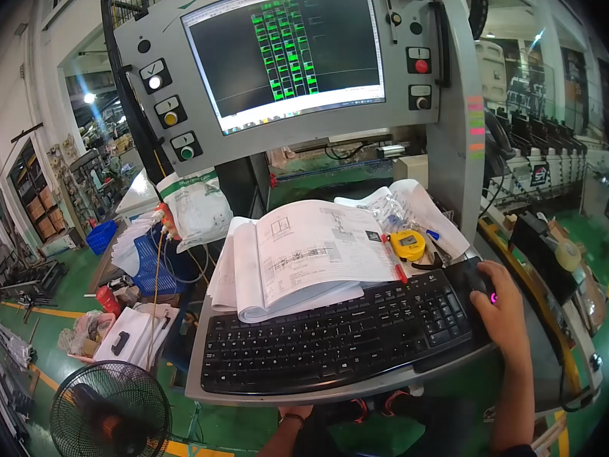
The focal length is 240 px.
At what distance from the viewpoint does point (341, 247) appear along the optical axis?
393 millimetres

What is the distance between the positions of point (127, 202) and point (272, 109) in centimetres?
188.9

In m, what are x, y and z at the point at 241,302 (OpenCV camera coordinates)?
(-0.097, 0.115, 0.342)

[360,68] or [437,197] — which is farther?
[437,197]

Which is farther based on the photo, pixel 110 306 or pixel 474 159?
pixel 110 306

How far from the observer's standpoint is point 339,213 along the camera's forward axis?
477 mm

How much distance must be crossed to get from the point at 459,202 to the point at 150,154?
94.6 centimetres

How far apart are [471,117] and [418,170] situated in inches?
40.78

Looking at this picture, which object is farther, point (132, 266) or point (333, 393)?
point (132, 266)

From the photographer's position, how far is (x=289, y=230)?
41.9 cm

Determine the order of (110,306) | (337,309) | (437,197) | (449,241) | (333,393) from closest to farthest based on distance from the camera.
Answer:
(333,393) → (337,309) → (449,241) → (437,197) → (110,306)

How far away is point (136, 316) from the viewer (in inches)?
29.95

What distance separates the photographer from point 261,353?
1.057 ft

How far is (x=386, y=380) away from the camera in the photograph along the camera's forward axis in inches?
10.48

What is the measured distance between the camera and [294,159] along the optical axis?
393.0 centimetres

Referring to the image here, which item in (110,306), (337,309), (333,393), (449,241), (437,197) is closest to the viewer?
(333,393)

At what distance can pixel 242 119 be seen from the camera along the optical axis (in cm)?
42.0

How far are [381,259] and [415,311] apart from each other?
0.119m

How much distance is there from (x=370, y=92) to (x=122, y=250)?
1.015 metres

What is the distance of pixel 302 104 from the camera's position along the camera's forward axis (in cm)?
41.4

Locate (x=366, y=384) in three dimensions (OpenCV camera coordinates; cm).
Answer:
(8.9, 21.8, 26.9)

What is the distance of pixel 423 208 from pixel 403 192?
0.087m

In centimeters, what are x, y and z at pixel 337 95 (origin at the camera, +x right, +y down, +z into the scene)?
(6.7, -26.3, 40.7)
